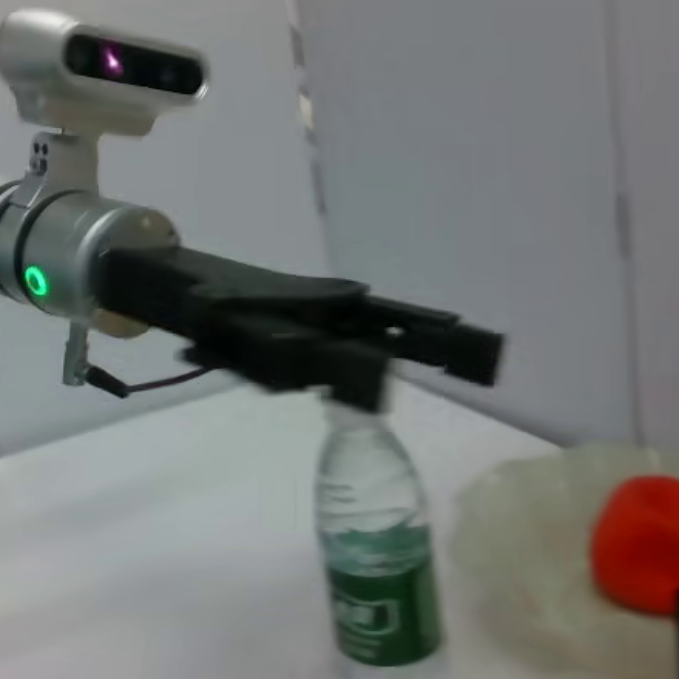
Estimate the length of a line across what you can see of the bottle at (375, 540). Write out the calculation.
Physical span: about 5.7 cm
Edges: (321, 547), (429, 534)
Apparent span = sqrt((429 - 321)^2 + (547 - 534)^2) = 109 px
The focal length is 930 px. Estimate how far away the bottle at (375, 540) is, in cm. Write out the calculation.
Depth = focal length * physical span / apparent span = 930 * 5.7 / 109 = 48.6 cm
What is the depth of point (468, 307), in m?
0.853
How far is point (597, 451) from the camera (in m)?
0.633
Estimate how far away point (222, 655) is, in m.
0.572
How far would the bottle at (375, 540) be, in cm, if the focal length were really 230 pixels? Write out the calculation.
Depth = focal length * physical span / apparent span = 230 * 5.7 / 109 = 12.0 cm
